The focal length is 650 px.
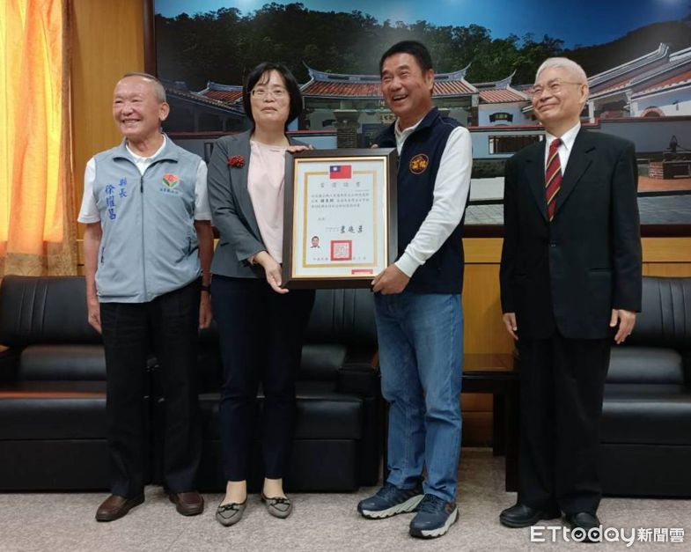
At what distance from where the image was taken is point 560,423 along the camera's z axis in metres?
2.12

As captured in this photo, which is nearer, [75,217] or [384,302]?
[384,302]

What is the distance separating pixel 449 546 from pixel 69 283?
2.04 m

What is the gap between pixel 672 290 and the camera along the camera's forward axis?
9.34 feet

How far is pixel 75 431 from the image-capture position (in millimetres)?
2510

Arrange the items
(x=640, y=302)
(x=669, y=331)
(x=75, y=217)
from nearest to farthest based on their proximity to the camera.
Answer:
(x=640, y=302)
(x=669, y=331)
(x=75, y=217)

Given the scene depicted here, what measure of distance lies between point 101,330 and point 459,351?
127cm

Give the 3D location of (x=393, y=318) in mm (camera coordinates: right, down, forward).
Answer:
(168, 146, 2268)

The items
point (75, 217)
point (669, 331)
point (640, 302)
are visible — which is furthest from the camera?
point (75, 217)

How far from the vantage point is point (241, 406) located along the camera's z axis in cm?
228

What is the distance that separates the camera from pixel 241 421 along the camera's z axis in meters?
2.29

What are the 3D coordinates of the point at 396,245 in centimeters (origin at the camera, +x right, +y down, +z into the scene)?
(16, -10, 210)

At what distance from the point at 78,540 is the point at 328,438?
0.92 metres

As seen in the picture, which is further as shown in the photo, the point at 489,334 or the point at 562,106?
the point at 489,334

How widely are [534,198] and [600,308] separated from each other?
40 centimetres

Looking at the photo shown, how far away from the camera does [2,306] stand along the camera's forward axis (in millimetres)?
3010

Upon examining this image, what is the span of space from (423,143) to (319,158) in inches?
13.8

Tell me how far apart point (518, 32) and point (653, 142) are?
0.84m

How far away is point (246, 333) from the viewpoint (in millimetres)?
2221

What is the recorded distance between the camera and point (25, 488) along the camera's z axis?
2.55 metres

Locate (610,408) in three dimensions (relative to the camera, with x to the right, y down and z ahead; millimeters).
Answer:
(972, 484, 2400)

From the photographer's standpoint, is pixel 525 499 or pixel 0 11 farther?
pixel 0 11

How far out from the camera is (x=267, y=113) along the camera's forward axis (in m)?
2.19
